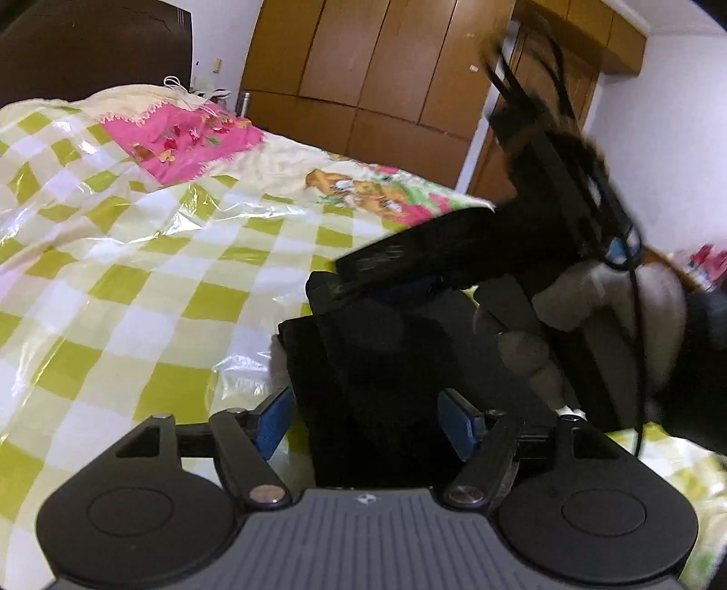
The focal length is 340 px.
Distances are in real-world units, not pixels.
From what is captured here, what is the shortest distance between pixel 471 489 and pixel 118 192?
50.6 centimetres

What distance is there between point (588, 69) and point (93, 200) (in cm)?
354.9

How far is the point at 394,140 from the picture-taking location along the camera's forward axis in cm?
207.3

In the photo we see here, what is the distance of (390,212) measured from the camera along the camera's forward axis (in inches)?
27.17

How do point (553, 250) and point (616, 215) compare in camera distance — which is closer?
point (616, 215)

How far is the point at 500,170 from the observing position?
2.599 metres

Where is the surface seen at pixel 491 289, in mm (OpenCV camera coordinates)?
(68, -14, 175)

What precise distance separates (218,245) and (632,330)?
42.5 cm

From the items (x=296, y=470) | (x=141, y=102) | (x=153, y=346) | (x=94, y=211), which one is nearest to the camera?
(x=296, y=470)

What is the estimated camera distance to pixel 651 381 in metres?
0.120

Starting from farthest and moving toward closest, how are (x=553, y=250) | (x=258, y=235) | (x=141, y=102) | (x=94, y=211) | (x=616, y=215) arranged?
(x=141, y=102)
(x=258, y=235)
(x=94, y=211)
(x=553, y=250)
(x=616, y=215)

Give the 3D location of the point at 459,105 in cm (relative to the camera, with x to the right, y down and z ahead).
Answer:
(63.5, -142.0, 192.5)

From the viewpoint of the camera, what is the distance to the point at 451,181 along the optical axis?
2247 mm

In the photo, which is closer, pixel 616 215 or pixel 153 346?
pixel 616 215

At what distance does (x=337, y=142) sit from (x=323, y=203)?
1716 millimetres

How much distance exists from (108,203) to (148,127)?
1.391 feet

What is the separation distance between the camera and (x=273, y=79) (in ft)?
5.956

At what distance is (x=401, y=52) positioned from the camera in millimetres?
1719

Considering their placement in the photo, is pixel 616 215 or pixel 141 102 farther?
pixel 141 102

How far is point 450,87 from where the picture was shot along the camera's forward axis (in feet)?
6.076

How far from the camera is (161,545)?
0.039m

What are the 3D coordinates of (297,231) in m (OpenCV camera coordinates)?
(-0.102, -0.123, 0.486)

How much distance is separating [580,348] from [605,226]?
65mm
